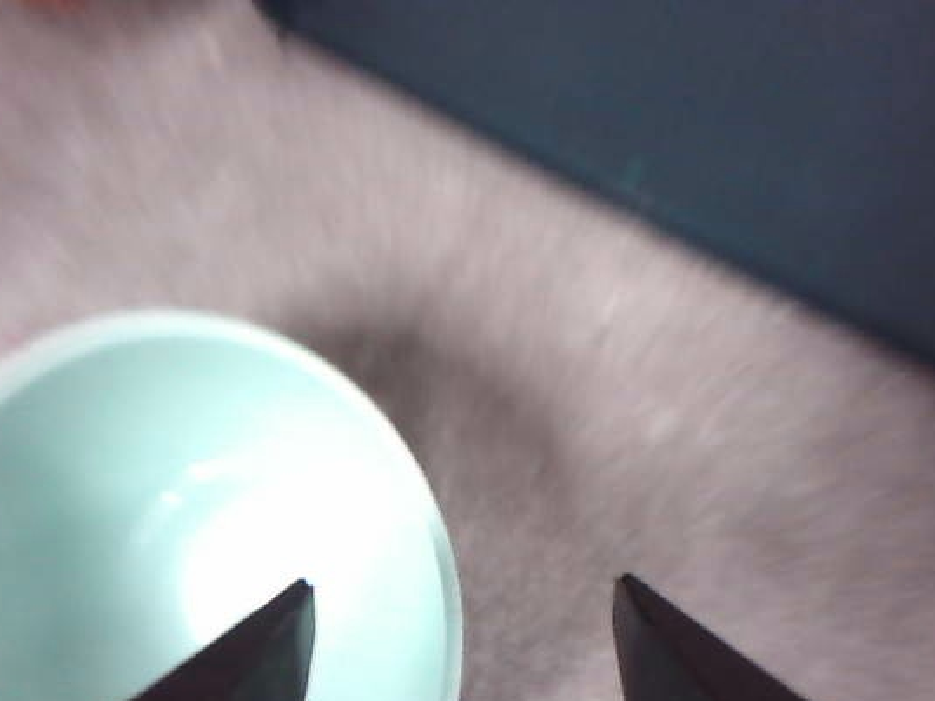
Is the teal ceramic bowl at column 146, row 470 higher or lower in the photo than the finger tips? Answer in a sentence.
In the photo, the teal ceramic bowl at column 146, row 470 appears higher than the finger tips.
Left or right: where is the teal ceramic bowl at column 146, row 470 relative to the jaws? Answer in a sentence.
Relative to my fingers, the teal ceramic bowl at column 146, row 470 is on my left.
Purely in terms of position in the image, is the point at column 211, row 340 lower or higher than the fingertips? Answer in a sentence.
The point at column 211, row 340 is higher in the image.
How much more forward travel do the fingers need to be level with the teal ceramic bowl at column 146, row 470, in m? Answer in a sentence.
Along where the gripper points, the separation between its tips and the teal ceramic bowl at column 146, row 470 is 0.070 meters.
